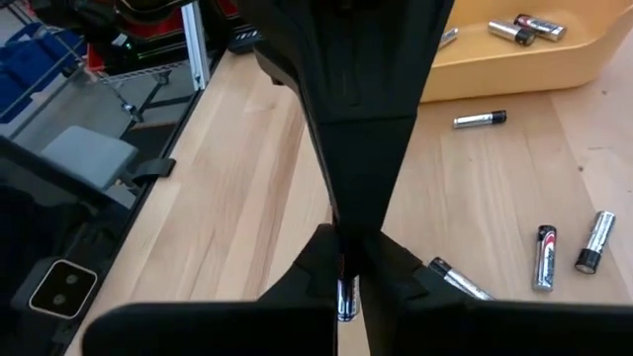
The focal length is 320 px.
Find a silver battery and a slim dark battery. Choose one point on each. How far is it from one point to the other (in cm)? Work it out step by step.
Silver battery: pixel (550, 31), depth ~ 30.1 cm
Slim dark battery: pixel (546, 236), depth ~ 20.5 cm
Offset in the image plane ~ 19.3 cm
Depth offset = 30.1 - 20.5 = 9.6 cm
Distance = sqrt(offset in the image plane**2 + depth offset**2) = sqrt(19.3**2 + 9.6**2) = 21.6 cm
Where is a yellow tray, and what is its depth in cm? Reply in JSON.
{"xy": [485, 65], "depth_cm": 26.0}
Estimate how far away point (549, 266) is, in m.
0.194
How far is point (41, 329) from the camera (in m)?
0.279
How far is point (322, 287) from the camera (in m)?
0.063
